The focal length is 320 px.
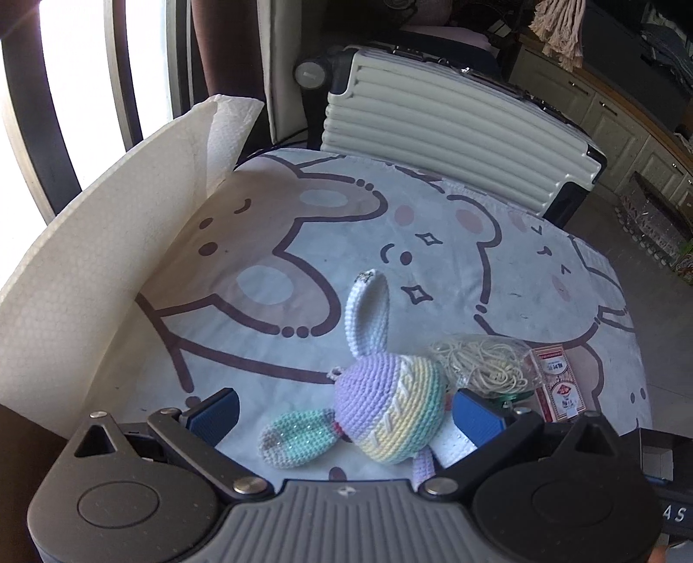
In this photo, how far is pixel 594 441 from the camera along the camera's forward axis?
0.071 metres

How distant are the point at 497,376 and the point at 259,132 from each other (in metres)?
0.539

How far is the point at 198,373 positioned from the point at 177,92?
1.587 feet

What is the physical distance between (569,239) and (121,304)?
0.676 meters

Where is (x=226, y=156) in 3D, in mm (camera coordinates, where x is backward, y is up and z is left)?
(-392, 221, 165)

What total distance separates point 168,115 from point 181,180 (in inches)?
10.75

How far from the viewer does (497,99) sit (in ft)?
1.198

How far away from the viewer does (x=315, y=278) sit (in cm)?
35.2

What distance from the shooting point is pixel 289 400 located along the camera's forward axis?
27.3 cm

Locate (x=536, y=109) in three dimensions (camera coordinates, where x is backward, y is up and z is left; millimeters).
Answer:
(-374, 330, -306)

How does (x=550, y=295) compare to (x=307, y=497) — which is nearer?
(x=307, y=497)

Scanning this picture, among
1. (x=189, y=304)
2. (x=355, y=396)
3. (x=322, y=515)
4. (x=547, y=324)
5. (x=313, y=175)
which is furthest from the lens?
(x=313, y=175)

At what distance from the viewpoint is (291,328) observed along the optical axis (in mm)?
314

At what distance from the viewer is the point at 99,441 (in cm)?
7.2

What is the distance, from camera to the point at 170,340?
28.8 centimetres

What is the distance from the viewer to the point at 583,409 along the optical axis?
28.1 centimetres

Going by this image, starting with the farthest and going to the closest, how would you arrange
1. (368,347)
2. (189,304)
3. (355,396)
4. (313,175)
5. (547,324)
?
(313,175) → (547,324) → (189,304) → (368,347) → (355,396)

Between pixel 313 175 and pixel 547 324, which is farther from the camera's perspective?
pixel 313 175

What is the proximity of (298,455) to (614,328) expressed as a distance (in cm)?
49.3

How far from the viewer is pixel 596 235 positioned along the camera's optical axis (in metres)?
0.879

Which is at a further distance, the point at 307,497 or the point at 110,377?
the point at 110,377

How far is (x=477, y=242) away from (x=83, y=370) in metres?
0.502

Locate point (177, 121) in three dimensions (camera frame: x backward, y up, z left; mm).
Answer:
(-269, 209, 181)
